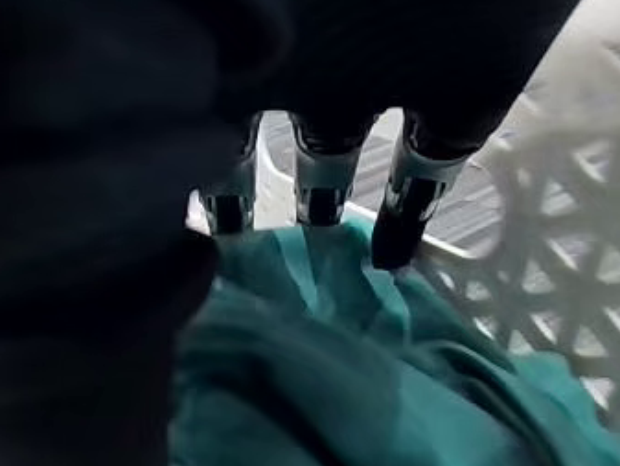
closer to viewer point (541,352) vs point (240,128): point (240,128)
3D dist point (159,391) to point (484,304): 15.1 cm
sensor-to-point (488,406) distance: 14.7 cm
